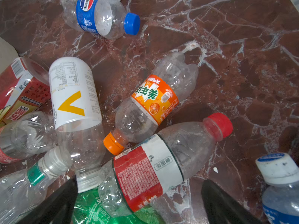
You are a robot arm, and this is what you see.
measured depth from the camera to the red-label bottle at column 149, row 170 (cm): 13.4
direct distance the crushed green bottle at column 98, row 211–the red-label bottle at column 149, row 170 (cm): 8.4
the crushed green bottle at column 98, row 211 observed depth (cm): 14.8
